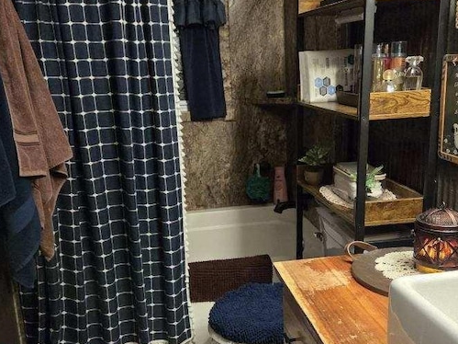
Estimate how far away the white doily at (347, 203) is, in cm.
194.8
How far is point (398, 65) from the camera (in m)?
1.631
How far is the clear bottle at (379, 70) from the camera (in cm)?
164.0
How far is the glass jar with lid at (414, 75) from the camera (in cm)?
162.3
